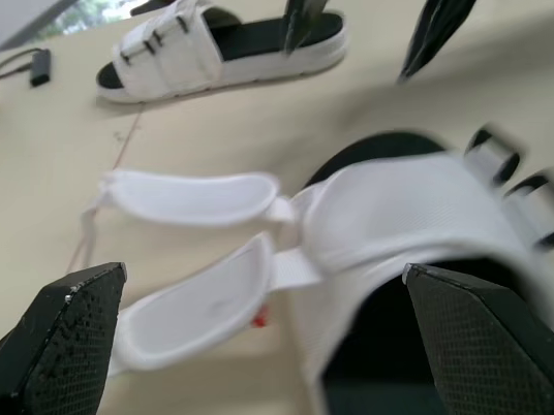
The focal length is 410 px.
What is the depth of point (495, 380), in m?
0.067
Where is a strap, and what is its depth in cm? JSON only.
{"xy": [170, 55], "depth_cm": 36.6}
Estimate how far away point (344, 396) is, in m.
0.153
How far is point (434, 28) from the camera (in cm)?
19.1
